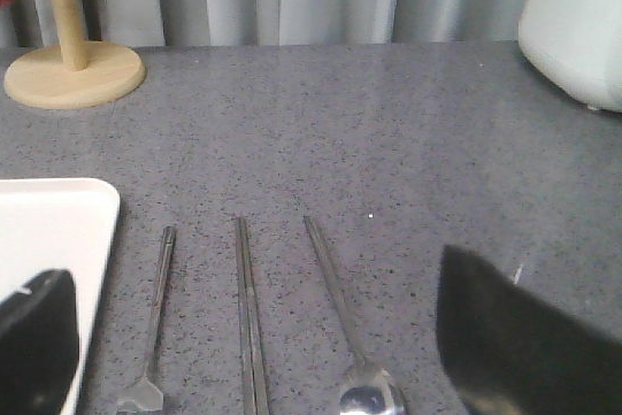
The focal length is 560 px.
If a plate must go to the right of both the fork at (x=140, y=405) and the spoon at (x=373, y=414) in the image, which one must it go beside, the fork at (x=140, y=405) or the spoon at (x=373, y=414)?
the spoon
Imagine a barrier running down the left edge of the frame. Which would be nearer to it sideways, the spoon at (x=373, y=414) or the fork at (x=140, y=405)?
the fork
